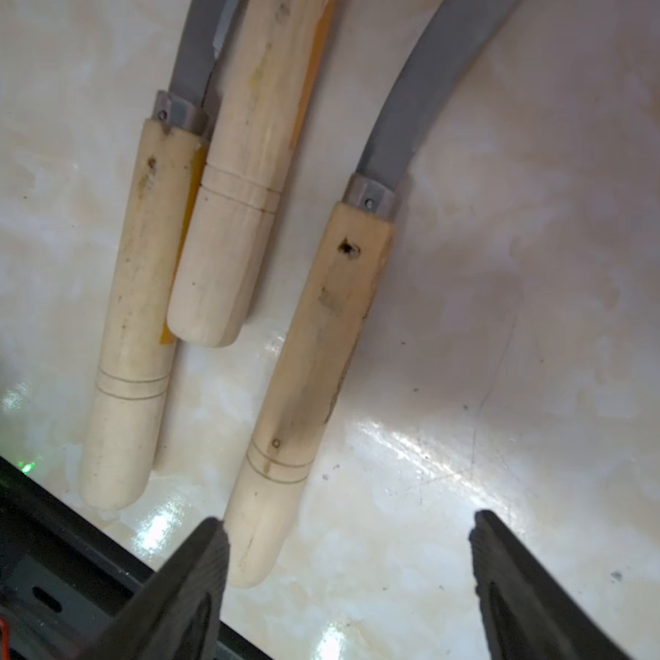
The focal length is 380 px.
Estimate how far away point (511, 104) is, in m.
0.112
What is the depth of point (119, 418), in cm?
12.7
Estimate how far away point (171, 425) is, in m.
0.150
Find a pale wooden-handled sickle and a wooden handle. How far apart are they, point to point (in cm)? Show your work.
Pale wooden-handled sickle: pixel (270, 75), depth: about 10.3 cm
Wooden handle: pixel (357, 241), depth: about 10.8 cm
Gap across the image: about 4.7 cm
Depth gap = 10.8 - 10.3 = 0.5 cm
Straight-line distance = sqrt(gap across the image^2 + depth gap^2) = sqrt(4.7^2 + 0.5^2) = 4.7 cm
